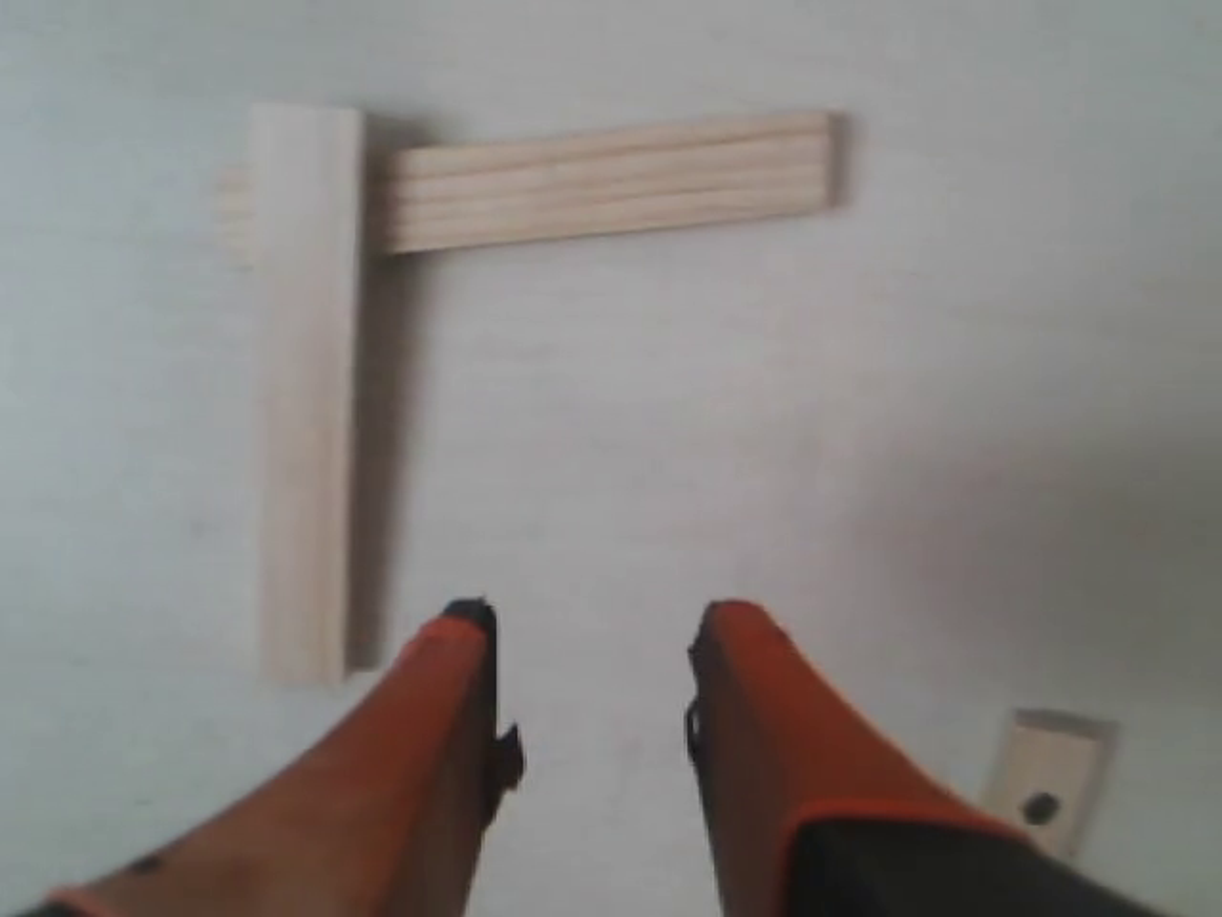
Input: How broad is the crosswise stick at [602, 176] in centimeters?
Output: 1.8 cm.
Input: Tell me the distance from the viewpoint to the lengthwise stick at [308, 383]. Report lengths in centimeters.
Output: 16.9 cm.
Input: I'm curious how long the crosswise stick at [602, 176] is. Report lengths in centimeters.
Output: 8.4 cm.
